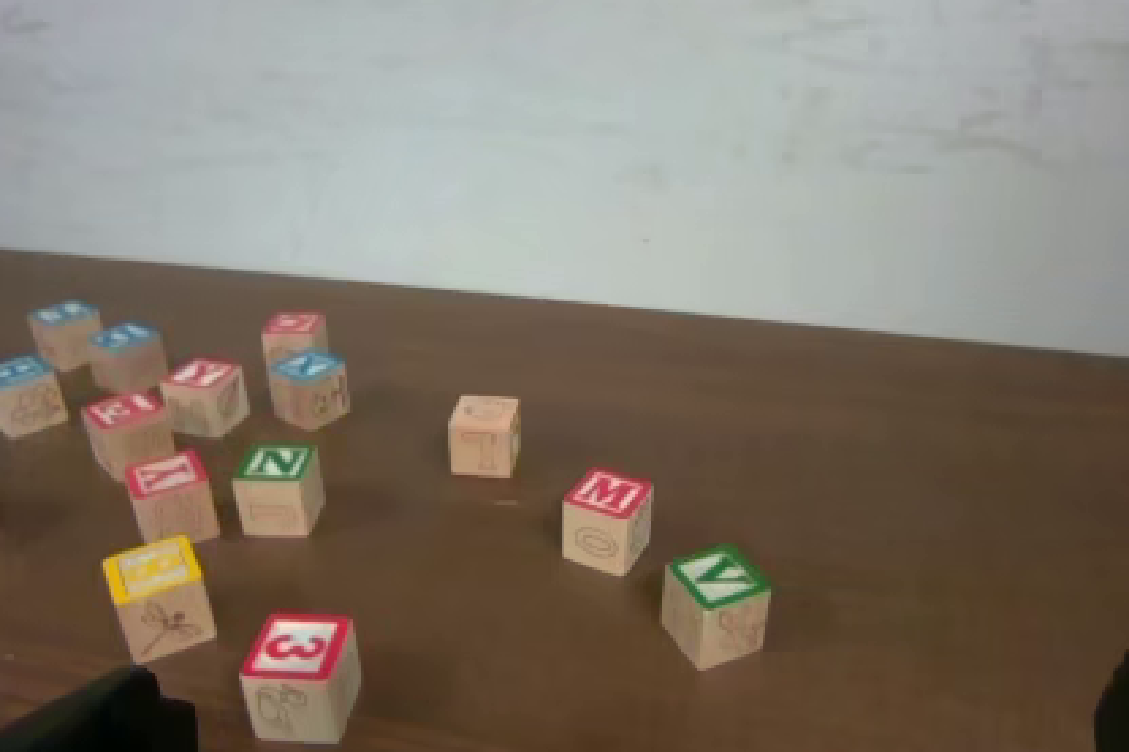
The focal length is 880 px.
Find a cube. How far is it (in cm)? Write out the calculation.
Pixel: (712, 582)
Endpoints: (699, 555), (734, 658)
Size in the image = sqrt((734 - 699)**2 + (658 - 555)**2) = 109 px
Real size ~ 4.0 cm
Distance from the camera = focal length * real size / size in the image = 880 * 4.0 / 109 = 32.3 cm
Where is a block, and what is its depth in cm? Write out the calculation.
Pixel: (302, 661)
Endpoints: (299, 614), (299, 742)
Size in the image = 742 - 614 = 128 px
Real size ~ 4.2 cm
Distance from the camera = focal length * real size / size in the image = 880 * 4.2 / 128 = 28.9 cm
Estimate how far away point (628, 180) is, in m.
0.593
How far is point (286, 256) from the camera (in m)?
0.669
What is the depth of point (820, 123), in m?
0.553
